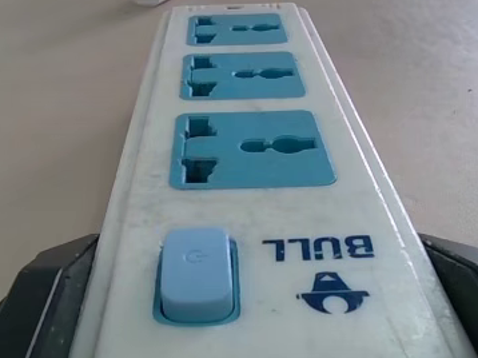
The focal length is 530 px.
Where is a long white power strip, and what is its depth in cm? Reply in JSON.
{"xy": [255, 187], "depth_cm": 10.2}
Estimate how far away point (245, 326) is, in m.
0.075
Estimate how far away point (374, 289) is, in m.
0.078
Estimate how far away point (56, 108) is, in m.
0.219
